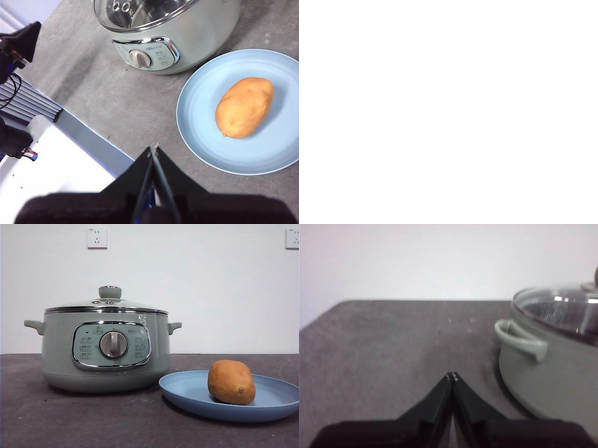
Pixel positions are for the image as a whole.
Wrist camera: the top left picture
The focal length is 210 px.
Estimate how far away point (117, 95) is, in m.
0.459
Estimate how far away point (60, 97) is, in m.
0.539
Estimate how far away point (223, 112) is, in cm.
28.8
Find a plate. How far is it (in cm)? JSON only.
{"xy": [196, 126], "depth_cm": 34.8}
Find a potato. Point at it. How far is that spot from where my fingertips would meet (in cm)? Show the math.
Where the fingertips would meet: at (152, 151), depth ≈ 13.4 cm
Potato: at (244, 107), depth ≈ 27.3 cm
Forward = object depth − fingertip depth = 27.3 − 13.4 = 13.9 cm
Right of the fingertips ≈ 11.8 cm
Down from the fingertips ≈ -3.1 cm
Distance = √(forward² + right² + down²) = √(13.9² + 11.8² + (-3.1)²) = 18.5 cm
